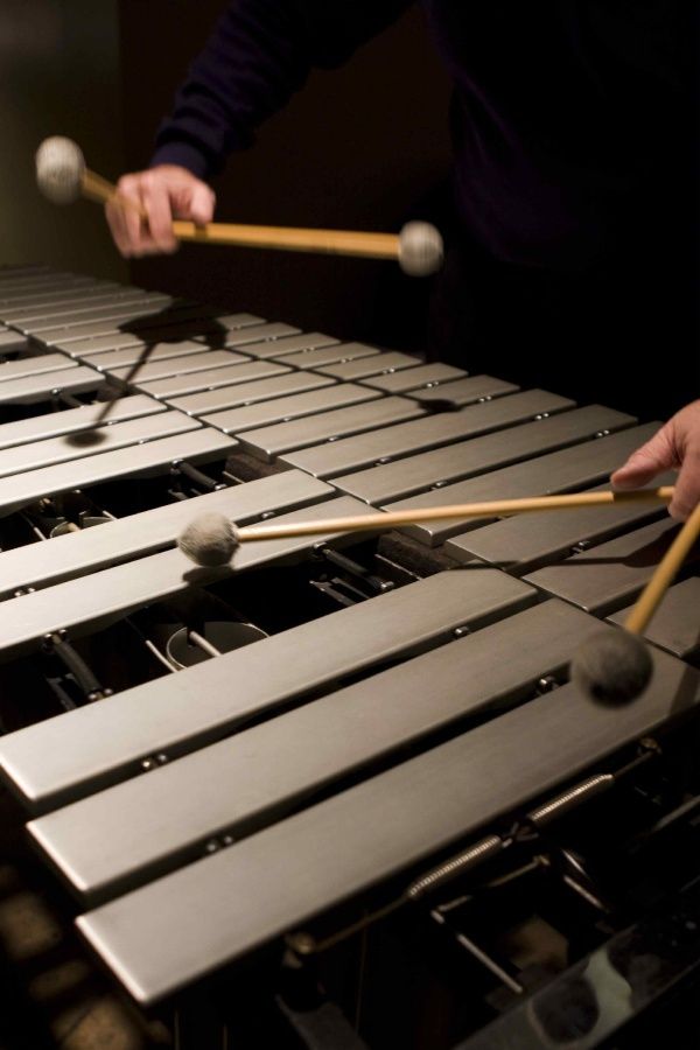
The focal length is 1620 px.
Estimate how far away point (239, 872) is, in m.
0.70
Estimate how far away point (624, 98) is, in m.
1.20
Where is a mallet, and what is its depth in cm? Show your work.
Location: (226, 536)
Endpoints: (177, 543), (671, 490)
Apparent size = √((671 - 177)² + (543 - 490)²) = 497 px
Actual size ≈ 27.2 cm
Distance = focal length · actual size / apparent size = 1620 · 27.2 / 497 = 88.7 cm
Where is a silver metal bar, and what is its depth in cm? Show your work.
Location: (300, 754)
Endpoints: (53, 861), (585, 618)
Apparent size = √((585 - 53)² + (861 - 618)²) = 585 px
Actual size ≈ 27.2 cm
Distance = focal length · actual size / apparent size = 1620 · 27.2 / 585 = 75.3 cm
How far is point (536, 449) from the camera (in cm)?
107.5
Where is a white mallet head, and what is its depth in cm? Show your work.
Location: (613, 667)
Endpoints: (571, 672), (652, 662)
Apparent size = √((652 - 571)² + (672 - 662)²) = 82 px
Actual size ≈ 3.6 cm
Distance = focal length · actual size / apparent size = 1620 · 3.6 / 82 = 71.1 cm
